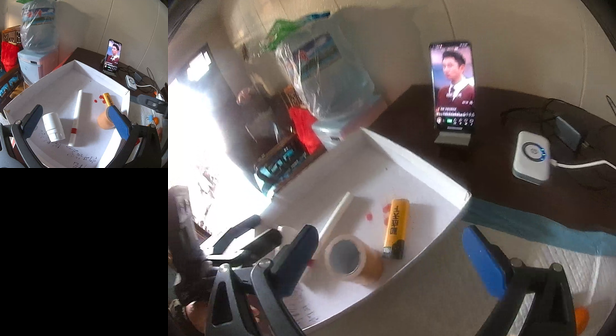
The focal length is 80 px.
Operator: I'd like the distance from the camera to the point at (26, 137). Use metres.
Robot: 0.049 meters
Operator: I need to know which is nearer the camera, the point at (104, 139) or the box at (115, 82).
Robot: the point at (104, 139)
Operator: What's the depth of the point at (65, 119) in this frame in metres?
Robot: 0.177 meters
